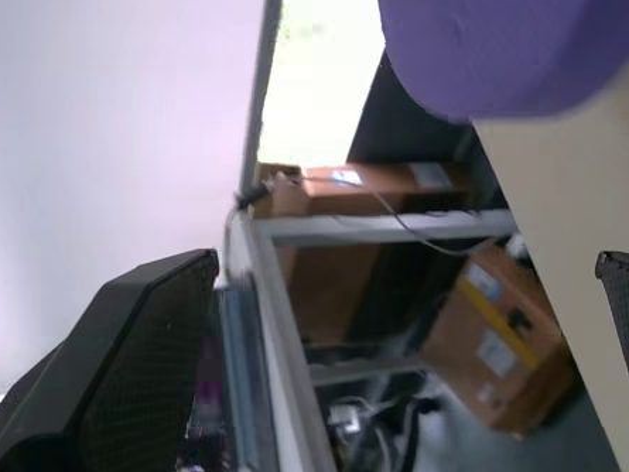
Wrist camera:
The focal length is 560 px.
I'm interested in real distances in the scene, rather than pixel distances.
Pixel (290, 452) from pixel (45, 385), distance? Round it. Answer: Looks like 0.80 meters.
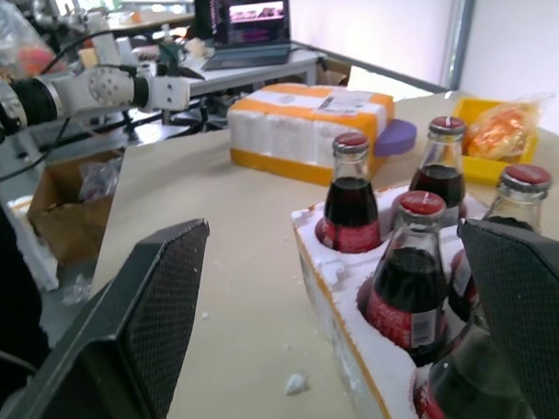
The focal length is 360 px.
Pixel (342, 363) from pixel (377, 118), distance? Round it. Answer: Looks like 0.39 meters.
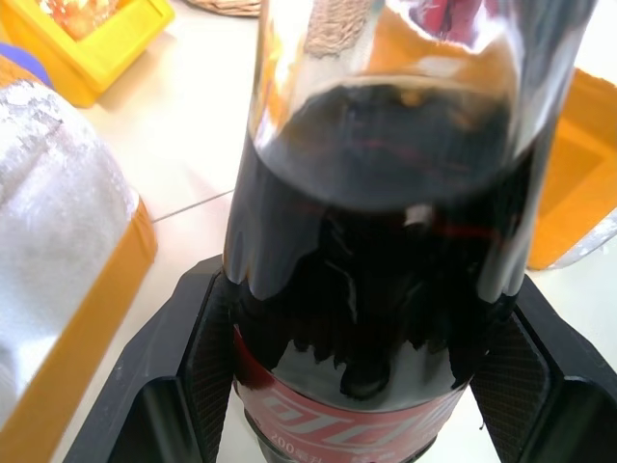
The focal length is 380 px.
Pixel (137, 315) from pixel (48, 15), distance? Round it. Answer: Looks like 0.20 meters.
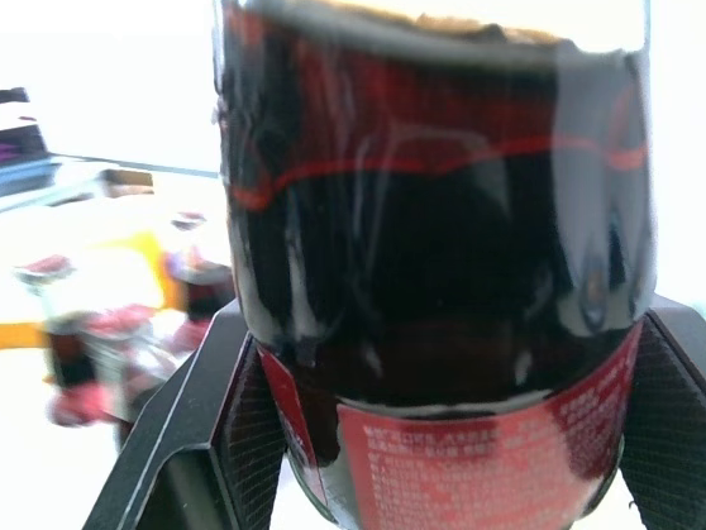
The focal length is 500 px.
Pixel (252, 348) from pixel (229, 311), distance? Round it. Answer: Looks like 0.01 meters.
